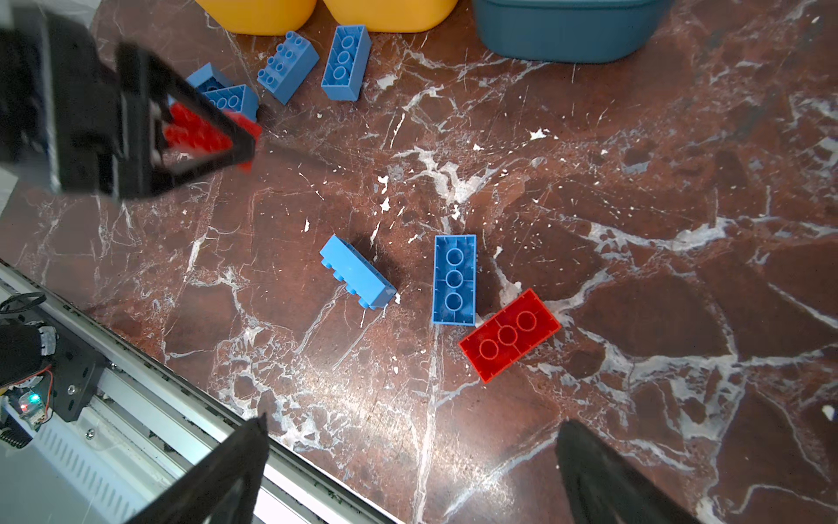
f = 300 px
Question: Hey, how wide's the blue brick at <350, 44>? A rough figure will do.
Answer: 4 cm.

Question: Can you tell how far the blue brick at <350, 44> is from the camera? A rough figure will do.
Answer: 29 cm.

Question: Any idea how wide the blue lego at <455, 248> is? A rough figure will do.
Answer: 3 cm.

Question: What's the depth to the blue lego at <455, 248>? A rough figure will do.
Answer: 23 cm.

